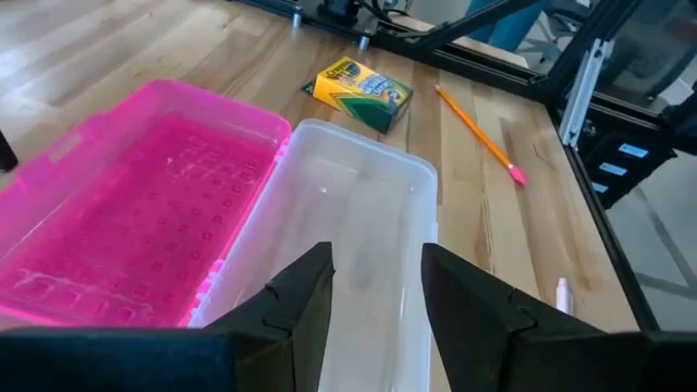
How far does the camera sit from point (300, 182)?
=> 31.2 centimetres
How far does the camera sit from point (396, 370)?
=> 22.8 centimetres
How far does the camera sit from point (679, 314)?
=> 164.9 centimetres
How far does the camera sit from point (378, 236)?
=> 29.5 centimetres
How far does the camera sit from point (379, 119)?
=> 39.3 centimetres
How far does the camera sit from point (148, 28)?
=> 42.3 centimetres
